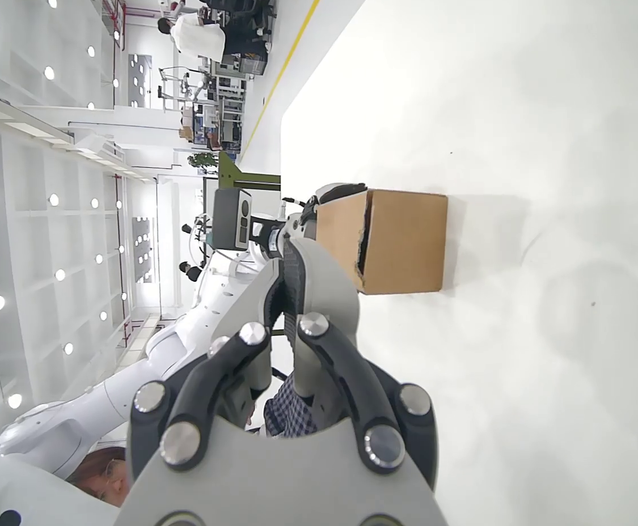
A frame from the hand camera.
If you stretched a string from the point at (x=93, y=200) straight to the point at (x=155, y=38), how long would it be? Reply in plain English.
That's roughly 347.3 cm.
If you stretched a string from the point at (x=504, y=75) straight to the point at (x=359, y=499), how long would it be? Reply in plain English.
That's roughly 24.4 cm.
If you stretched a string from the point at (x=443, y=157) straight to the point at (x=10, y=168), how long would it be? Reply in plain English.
That's roughly 541.0 cm.
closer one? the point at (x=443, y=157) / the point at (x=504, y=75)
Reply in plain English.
The point at (x=504, y=75), by the look of it.
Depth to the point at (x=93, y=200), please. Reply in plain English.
It's about 485.1 cm away.
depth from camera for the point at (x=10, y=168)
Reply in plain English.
It's 309.5 cm away.
